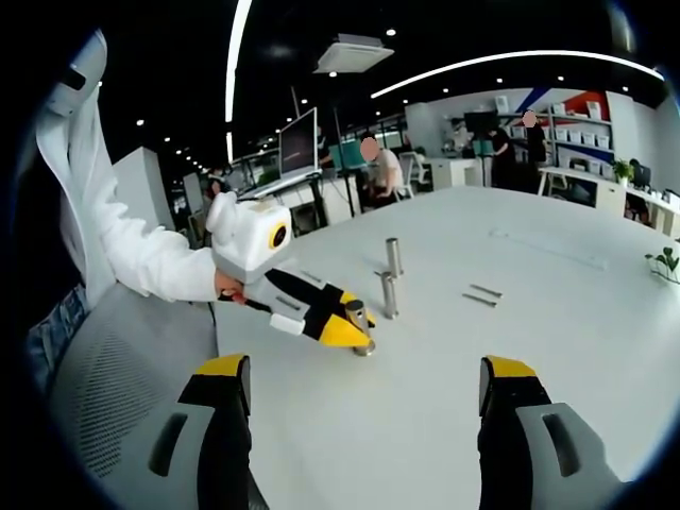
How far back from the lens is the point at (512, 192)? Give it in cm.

The camera is 79.6 cm from the point at (512, 192).

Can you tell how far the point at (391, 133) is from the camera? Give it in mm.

Depth: 5119 mm.

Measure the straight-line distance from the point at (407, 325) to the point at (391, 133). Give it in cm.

It comes to 597.5 cm.

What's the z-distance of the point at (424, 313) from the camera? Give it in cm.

Maybe 27.5 cm.

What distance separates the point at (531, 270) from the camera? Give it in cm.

Depth: 29.5 cm.

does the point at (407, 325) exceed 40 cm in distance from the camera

Nope.

